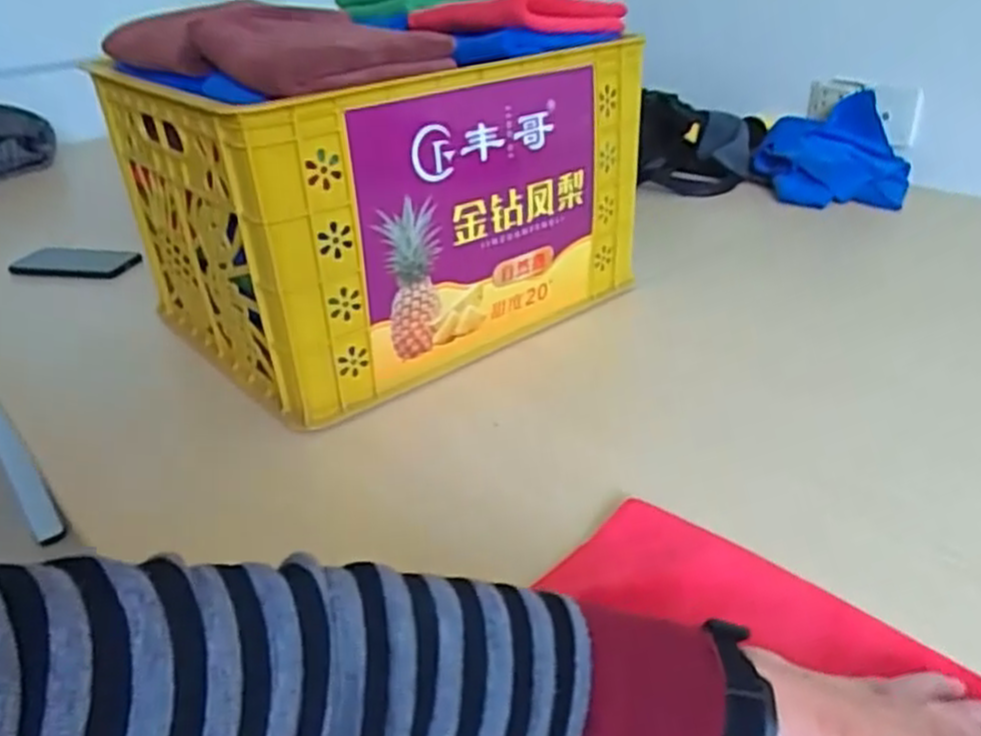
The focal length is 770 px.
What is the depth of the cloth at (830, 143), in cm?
124.9
